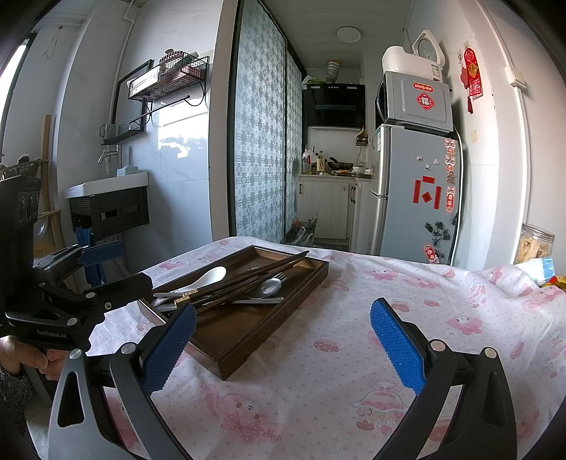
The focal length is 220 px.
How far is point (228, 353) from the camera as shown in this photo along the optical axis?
0.590 feet

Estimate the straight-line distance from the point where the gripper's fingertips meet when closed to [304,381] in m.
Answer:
0.113

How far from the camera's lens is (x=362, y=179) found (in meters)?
1.217

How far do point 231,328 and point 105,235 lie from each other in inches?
33.95

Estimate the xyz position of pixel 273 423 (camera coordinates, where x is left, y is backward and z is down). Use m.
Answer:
(0.007, -0.130, 0.152)

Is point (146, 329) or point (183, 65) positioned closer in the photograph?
point (146, 329)

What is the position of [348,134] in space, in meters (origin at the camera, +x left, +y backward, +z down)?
(-0.795, -2.292, -1.231)

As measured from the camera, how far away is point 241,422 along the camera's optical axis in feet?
0.422

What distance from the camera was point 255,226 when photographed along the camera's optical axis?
53.40 inches

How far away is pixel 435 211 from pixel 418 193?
0.366 ft

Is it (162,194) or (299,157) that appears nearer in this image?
(162,194)

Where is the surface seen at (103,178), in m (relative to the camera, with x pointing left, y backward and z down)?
(0.960, -0.842, -0.323)

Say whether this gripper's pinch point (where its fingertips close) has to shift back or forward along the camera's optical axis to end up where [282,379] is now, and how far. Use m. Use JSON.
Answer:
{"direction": "forward", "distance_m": 0.049}

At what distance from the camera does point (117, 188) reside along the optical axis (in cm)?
72.0

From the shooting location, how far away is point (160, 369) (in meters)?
0.065

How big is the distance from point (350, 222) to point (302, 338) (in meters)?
2.048

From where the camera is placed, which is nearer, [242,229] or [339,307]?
[339,307]

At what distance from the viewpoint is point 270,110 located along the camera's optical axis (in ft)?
4.428

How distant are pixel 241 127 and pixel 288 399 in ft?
3.758

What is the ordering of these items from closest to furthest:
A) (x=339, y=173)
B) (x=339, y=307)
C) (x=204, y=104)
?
1. (x=339, y=307)
2. (x=204, y=104)
3. (x=339, y=173)

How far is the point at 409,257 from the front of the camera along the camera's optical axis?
84.9 centimetres

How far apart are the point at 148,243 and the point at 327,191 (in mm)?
1711

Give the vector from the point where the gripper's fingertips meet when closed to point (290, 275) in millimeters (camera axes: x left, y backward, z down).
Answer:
(-14, -250, 29)

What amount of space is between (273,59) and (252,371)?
186.0 centimetres

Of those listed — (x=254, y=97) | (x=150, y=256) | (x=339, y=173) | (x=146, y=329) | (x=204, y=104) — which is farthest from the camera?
(x=339, y=173)

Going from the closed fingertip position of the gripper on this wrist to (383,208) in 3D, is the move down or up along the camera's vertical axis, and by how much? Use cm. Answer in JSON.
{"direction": "up", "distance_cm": 16.0}

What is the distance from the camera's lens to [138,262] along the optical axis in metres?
1.061
